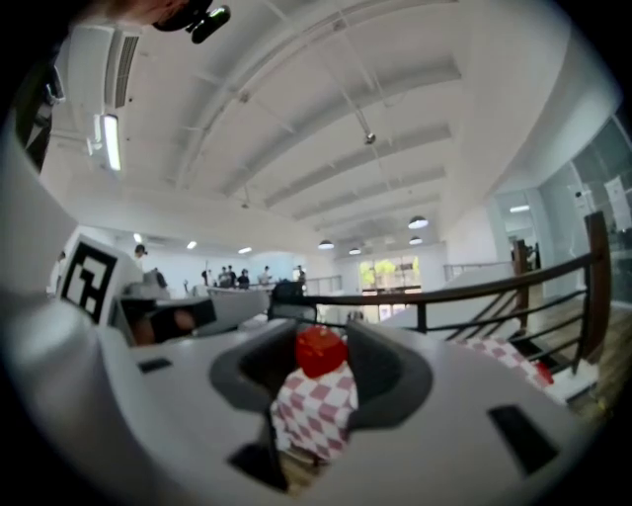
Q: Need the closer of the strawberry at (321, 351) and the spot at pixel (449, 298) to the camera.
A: the strawberry at (321, 351)
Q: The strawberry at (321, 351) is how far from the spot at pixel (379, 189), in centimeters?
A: 491.6 cm
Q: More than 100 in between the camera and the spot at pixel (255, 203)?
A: yes
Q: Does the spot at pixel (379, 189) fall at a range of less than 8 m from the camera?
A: yes
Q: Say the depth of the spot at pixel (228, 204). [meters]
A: 3.971 m
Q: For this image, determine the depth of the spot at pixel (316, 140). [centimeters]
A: 259.7 cm
